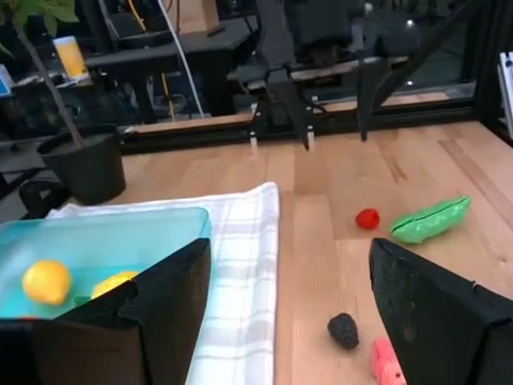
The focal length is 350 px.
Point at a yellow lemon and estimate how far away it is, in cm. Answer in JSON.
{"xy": [47, 281], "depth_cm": 34.2}
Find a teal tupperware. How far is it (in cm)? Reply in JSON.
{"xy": [104, 245], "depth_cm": 39.4}
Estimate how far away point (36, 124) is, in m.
3.519
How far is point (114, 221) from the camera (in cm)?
37.8
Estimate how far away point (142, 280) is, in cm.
7.5
